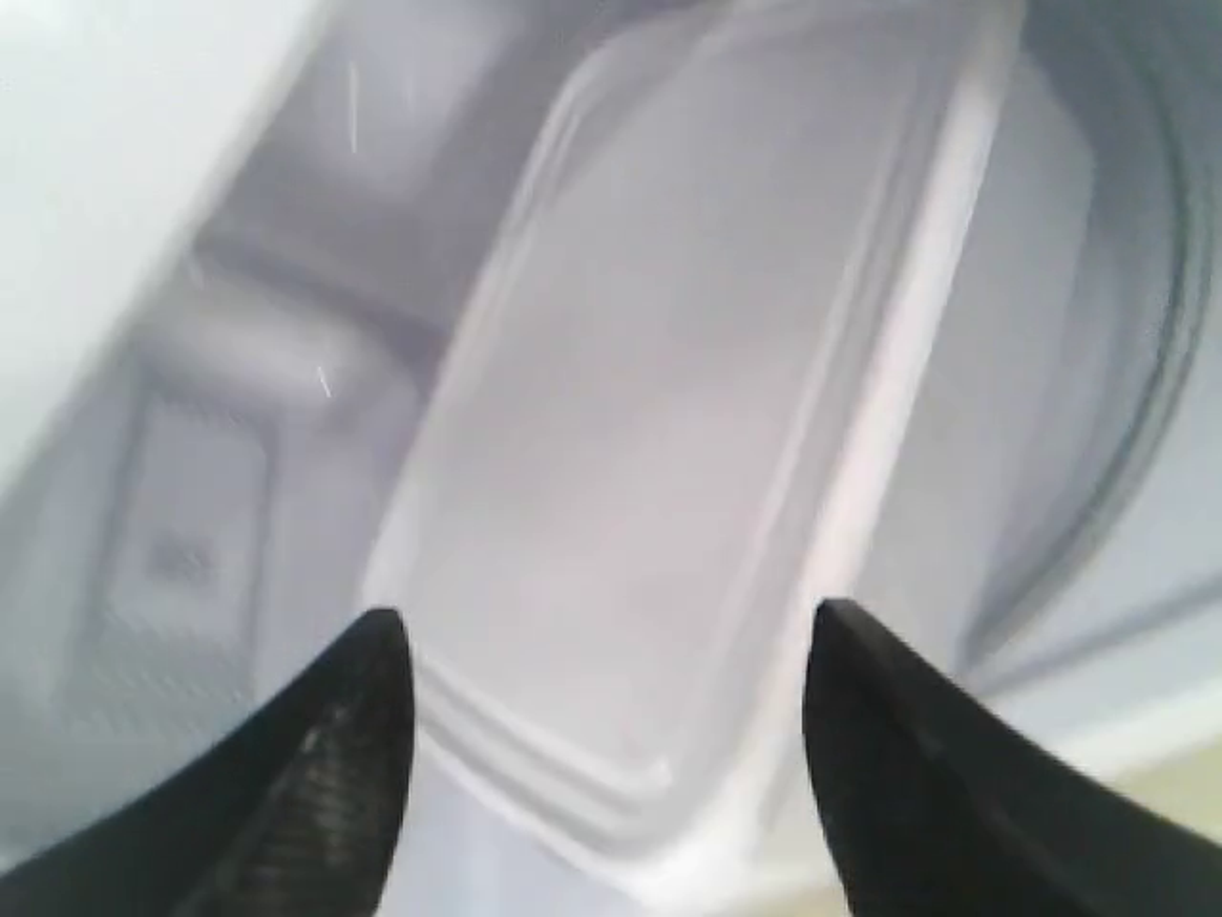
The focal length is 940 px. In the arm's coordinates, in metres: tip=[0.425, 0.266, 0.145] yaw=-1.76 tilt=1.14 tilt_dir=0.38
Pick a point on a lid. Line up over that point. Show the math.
Lid: at (673, 405)
Going straight down, the gripper lands at: (764, 706)
Offset right in the picture ≈ -0.014 m
Offset up in the picture ≈ 0.056 m
Picture right, in the arm's axes = (cos(yaw), sin(yaw)) = (cos(-1.76), sin(-1.76)) = (-0.188, -0.982)
Picture up, in the arm's axes = (-sin(yaw), cos(yaw)) = (0.982, -0.188)
Move = offset right × picture right + offset up × picture up = -0.014 × (-0.188, -0.982) + 0.056 × (0.982, -0.188) = (0.058, 0.003) m
New position = tip + move = (0.425, 0.266) + (0.058, 0.003) = (0.483, 0.269) m
Length of the move = √(0.058² + 0.003²) = 0.058 m
Already lined up (within 0.02 m)? 0.058 ≥ 0.02, so no
